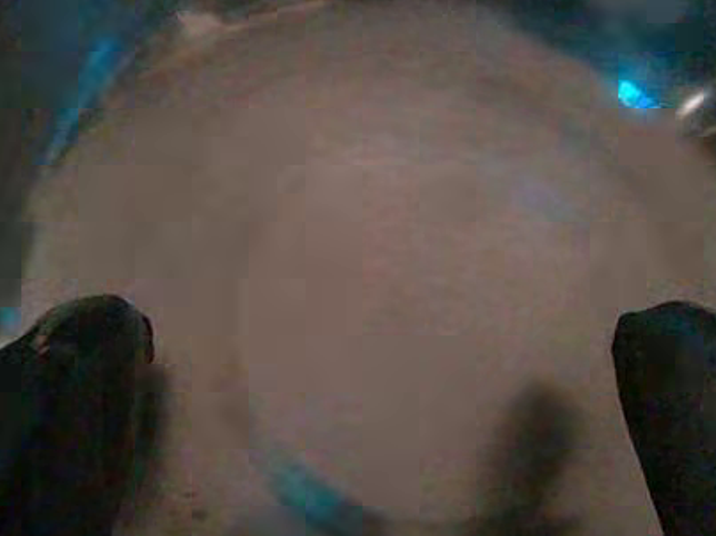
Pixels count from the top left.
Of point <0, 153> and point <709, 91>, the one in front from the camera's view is point <0, 153>.
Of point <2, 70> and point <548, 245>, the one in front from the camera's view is point <2, 70>.
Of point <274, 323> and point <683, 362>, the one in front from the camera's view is point <683, 362>.
